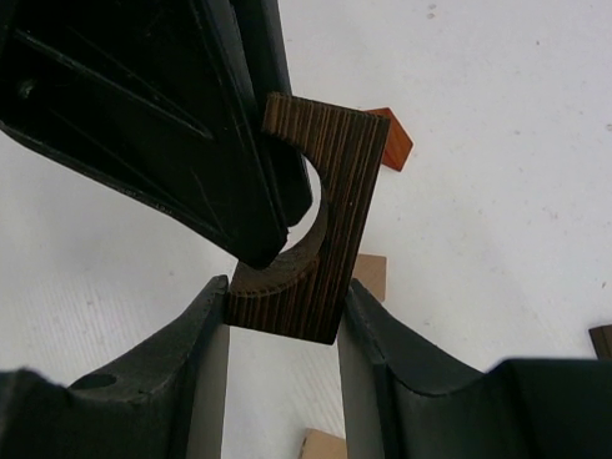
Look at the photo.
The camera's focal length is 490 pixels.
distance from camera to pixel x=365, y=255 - 0.34 m
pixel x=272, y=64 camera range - 0.14 m
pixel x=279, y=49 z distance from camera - 0.14 m
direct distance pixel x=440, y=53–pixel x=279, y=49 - 0.32 m
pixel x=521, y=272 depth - 0.35 m
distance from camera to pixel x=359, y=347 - 0.09 m
